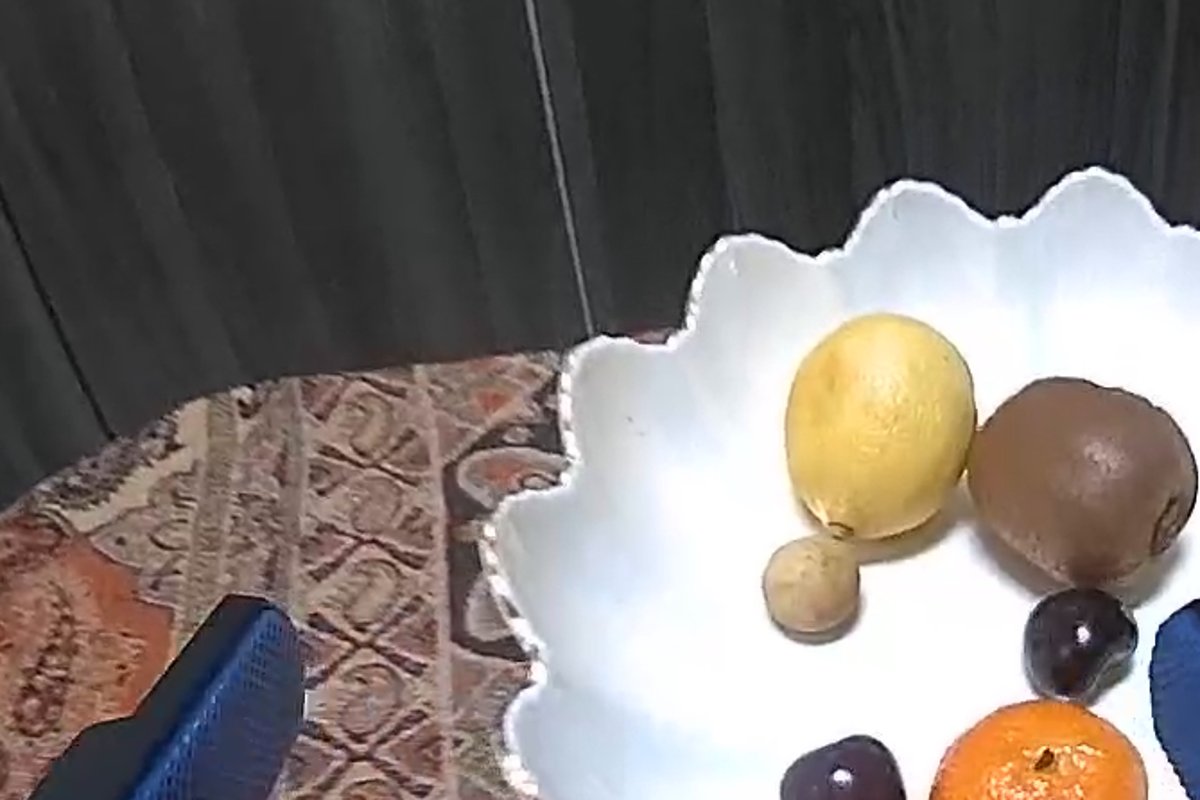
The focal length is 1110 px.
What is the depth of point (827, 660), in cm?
27.6
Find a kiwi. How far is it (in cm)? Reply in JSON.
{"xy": [1082, 478], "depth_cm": 26.1}
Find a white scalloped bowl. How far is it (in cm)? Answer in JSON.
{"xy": [653, 729], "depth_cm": 23.9}
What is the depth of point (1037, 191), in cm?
78.5
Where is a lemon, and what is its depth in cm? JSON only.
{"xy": [883, 406], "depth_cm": 28.6}
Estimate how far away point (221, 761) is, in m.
0.087
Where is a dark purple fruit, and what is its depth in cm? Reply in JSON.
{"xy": [843, 793], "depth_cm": 21.8}
